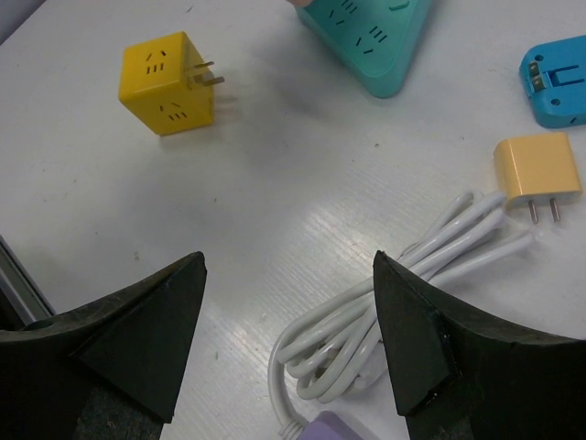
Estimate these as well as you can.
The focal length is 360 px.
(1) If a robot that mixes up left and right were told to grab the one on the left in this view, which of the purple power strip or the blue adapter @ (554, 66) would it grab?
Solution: the blue adapter
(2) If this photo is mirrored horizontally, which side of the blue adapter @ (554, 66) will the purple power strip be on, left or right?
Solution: right
